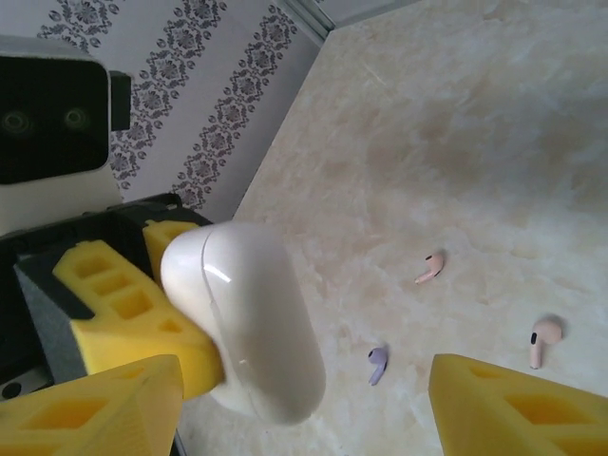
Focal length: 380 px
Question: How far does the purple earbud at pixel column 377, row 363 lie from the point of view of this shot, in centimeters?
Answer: 33.1

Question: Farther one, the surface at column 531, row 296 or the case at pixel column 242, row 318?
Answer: surface at column 531, row 296

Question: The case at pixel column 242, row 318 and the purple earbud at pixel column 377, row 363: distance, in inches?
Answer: 10.7

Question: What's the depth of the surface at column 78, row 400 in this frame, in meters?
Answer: 0.070

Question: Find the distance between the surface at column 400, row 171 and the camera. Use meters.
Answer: 0.417

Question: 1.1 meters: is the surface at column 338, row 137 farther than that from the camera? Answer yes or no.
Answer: no

